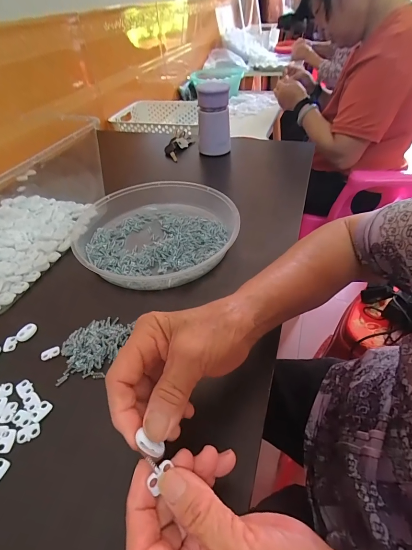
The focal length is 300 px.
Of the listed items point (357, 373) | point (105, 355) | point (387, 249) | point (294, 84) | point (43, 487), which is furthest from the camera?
point (294, 84)

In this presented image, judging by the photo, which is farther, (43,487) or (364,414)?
(364,414)

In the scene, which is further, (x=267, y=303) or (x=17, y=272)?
(x=17, y=272)

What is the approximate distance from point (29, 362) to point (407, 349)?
371mm

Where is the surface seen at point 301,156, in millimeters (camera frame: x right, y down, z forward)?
(231, -285, 713)

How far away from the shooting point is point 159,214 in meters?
0.502

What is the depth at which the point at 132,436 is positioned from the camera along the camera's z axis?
18.6 centimetres

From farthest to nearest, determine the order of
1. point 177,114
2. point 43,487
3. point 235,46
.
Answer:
point 235,46 > point 177,114 > point 43,487

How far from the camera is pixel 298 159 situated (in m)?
0.719

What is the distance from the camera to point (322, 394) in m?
0.454

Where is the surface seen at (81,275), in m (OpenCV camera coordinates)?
(-0.173, 0.001, 0.409)

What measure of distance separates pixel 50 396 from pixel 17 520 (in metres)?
0.093

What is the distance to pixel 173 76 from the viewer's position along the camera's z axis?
159.3 centimetres

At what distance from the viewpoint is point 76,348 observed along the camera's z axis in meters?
0.314

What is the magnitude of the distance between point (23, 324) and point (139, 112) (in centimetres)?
96.0

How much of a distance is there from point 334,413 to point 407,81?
80.6 centimetres

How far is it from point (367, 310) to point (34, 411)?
717 millimetres

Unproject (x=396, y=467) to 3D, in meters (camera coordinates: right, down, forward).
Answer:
(0.171, 0.173, 0.266)

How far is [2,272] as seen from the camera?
404mm

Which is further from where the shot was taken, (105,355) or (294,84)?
(294,84)

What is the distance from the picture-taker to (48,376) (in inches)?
11.74

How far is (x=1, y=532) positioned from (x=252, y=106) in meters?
1.443

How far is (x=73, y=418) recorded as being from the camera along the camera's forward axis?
0.884 feet
